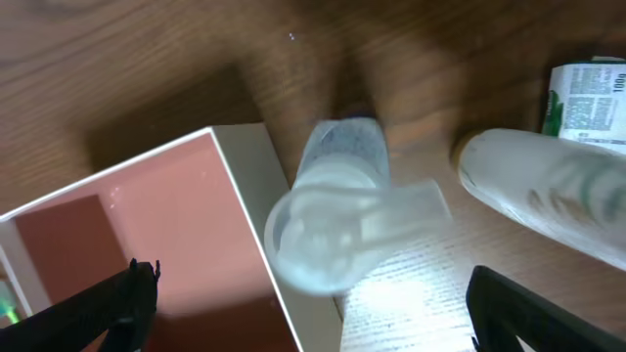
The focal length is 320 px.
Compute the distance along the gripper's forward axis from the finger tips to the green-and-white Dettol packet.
119 mm
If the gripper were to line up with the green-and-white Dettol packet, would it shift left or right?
Right
